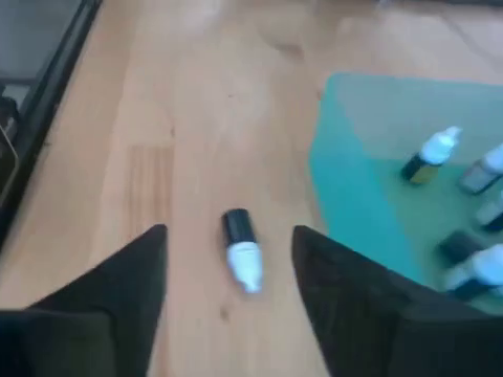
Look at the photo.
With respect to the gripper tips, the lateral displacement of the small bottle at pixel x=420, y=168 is 14.9 centimeters right.
